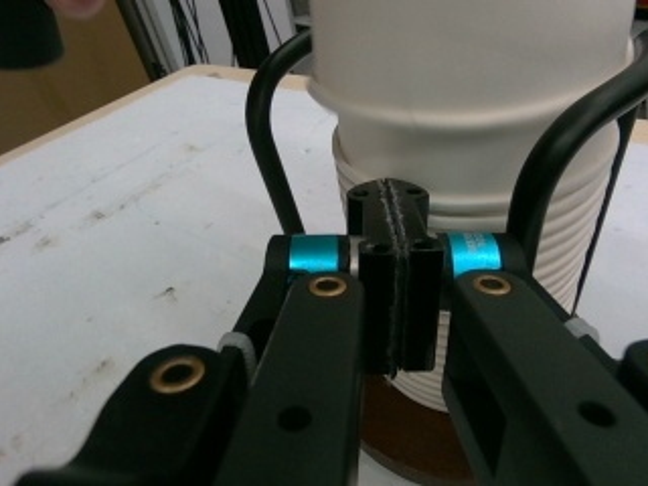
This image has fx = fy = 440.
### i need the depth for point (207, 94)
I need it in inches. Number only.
19.1

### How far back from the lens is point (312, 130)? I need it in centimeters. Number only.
37.4

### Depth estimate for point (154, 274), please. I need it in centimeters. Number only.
26.6

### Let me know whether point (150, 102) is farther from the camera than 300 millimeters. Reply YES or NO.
YES.

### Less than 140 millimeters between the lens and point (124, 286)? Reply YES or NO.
NO.

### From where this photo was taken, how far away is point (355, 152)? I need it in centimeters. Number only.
10.4

